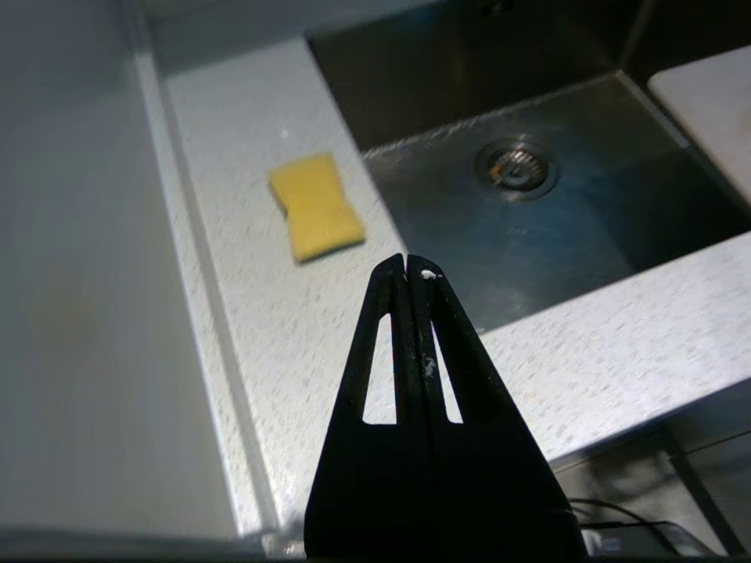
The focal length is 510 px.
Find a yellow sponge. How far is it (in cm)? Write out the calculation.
Position in the image: (317, 205)
Edges: (285, 216), (344, 195)
Size in pixels = √((344 − 285)² + (216 − 195)²) = 63 px
Real size ≈ 5.4 cm
Distance = focal length × real size / size in pixels = 510 × 5.4 / 63 = 43.7 cm
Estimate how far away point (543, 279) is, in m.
0.659
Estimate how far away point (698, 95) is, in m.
0.499
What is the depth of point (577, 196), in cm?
71.1
